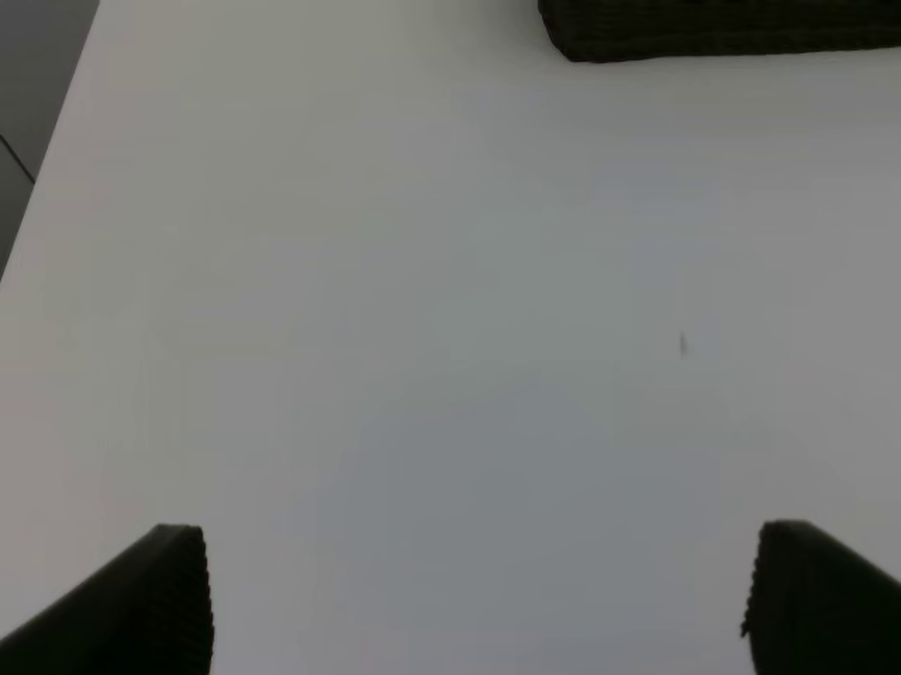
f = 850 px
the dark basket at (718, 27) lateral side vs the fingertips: Right
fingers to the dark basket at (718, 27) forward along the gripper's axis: 38cm
